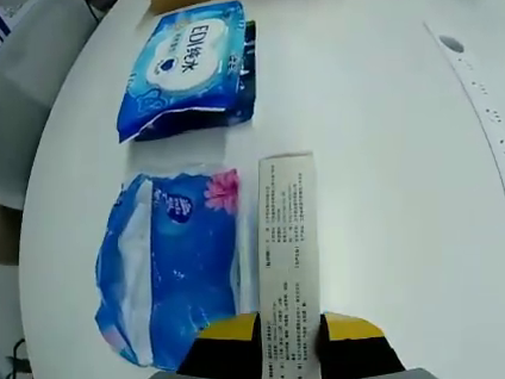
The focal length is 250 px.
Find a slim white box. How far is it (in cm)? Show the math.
Pixel: (290, 268)
Edge pixels: (259, 274), (319, 274)
Apparent size = 319 - 259 = 60 px
Physical size ~ 2.7 cm
Depth = focal length * physical size / apparent size = 250 * 2.7 / 60 = 11.2 cm
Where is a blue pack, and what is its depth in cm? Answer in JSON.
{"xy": [168, 268], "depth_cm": 11.4}
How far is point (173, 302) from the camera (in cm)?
11.0
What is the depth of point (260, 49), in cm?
23.4
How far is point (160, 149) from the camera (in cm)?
20.1
